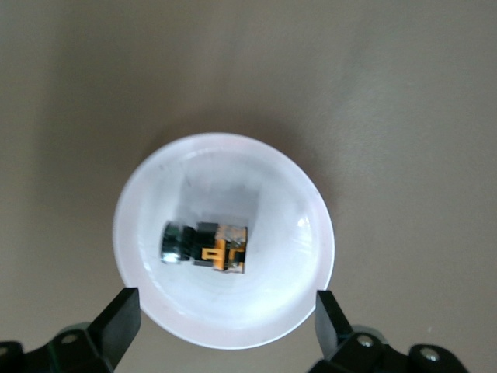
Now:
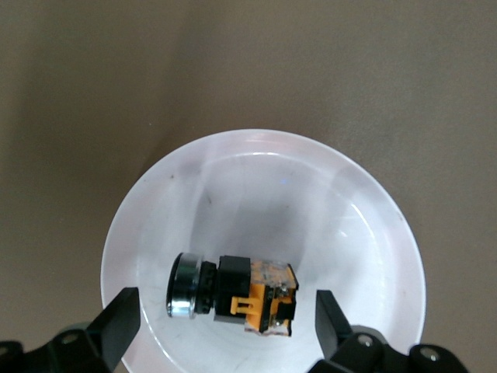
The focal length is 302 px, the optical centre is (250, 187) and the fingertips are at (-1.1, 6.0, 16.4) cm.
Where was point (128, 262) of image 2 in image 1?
[132, 229]
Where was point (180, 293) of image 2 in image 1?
[169, 248]
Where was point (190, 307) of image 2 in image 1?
[176, 256]
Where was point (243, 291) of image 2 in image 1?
[210, 244]
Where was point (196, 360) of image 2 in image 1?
[186, 296]
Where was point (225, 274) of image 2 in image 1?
[198, 234]
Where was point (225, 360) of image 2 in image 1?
[205, 295]
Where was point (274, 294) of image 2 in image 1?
[231, 245]
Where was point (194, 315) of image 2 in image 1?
[179, 262]
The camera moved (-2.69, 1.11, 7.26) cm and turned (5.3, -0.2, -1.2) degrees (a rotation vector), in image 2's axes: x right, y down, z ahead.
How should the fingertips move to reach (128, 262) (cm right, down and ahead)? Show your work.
In image 1: (132, 229)
Lens distortion: small
Corrected for the turn = (132, 229) rotated by (-5.3, 0.2, 1.2) degrees = (130, 255)
Shift in y = 255 - 262 = -7 px, too small to triangulate
Estimated depth ≈ 19.0 cm
Right of the camera = (x - centre x) * depth / focal length = (128 - 250) * 19.0 / 302 = -7.7 cm
Down from the camera = (y - centre y) * depth / focal length = (262 - 187) * 19.0 / 302 = 4.7 cm
From the fingertips = (right, down, depth) - fingertips = (-7.7, 4.7, 19.0) - (-1.1, 6.0, 16.4) = (-6.6, -1.3, 2.6) cm
Between the fingers? no
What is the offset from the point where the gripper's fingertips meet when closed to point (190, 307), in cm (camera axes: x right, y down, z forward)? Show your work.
In image 1: (176, 256)
Lens distortion: small
Corrected for the turn = (176, 256) rotated by (-5.3, 0.2, 1.2) degrees = (173, 284)
Shift in y = 284 - 307 = -23 px
Pixels from centre = 284 - 187 = 97 px
Depth = (focal length * move down - pixels from centre * move ahead) / shift = (302 * 1.11 - 97 * 7.26) / (-23) = (335.22 - 704.22) / (-23) = -369 / (-23) = 16.0 cm
Right of the camera = (x - centre x) * depth / focal length = (190 - 250) * 16.0 / 302 = -3.2 cm
Down from the camera = (y - centre y) * depth / focal length = (307 - 187) * 16.0 / 302 = 6.4 cm
From the fingertips = (right, down, depth) - fingertips = (-3.2, 6.4, 16.0) - (-1.1, 6.0, 16.4) = (-2.1, 0.4, -0.4) cm
Between the fingers? maybe
